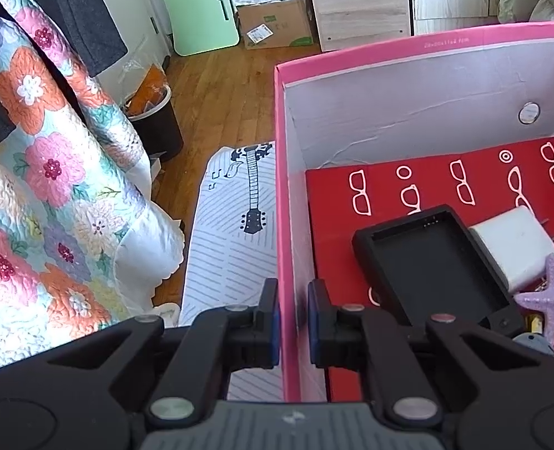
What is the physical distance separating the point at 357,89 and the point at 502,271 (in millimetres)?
133

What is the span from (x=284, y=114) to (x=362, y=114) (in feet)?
0.201

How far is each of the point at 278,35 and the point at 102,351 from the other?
82.18 inches

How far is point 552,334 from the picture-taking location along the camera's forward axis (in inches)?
6.79

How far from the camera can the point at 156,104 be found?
1384 mm

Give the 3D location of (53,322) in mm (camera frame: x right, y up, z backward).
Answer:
(-385, -174, -625)

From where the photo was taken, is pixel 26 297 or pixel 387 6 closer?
pixel 26 297

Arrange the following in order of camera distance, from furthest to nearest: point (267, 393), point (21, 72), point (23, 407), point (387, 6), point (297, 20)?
point (297, 20), point (387, 6), point (21, 72), point (267, 393), point (23, 407)

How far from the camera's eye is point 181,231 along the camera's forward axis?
1.210m

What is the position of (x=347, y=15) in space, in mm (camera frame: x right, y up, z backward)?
(322, 954, -1706)

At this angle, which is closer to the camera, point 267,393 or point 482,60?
point 267,393

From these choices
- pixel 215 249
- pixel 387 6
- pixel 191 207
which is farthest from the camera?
pixel 387 6

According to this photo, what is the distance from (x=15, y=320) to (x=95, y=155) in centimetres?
43.7

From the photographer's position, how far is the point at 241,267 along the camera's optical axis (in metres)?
0.260

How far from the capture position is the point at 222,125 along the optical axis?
1639 mm

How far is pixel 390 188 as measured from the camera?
0.821 feet

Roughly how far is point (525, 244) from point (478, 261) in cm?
3.0

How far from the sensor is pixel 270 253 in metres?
0.262

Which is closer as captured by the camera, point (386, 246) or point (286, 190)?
point (286, 190)

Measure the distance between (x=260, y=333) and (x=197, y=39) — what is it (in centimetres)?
234.1

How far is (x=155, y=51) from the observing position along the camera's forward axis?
203.4 centimetres

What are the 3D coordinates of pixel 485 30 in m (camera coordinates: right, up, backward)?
(0.124, 0.113, -0.203)

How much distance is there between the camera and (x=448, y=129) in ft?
0.842
